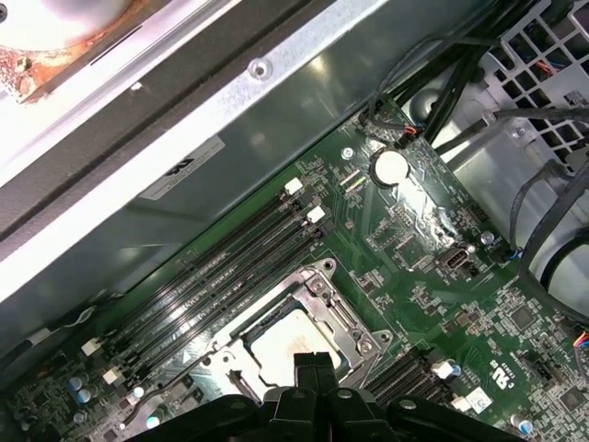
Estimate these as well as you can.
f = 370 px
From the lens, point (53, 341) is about 0.202 m away.
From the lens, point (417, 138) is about 0.214 m away.
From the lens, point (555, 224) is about 0.171 m away.
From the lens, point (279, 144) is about 0.168 m away.
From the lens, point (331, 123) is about 0.204 m away.
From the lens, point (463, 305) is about 0.223 m away.
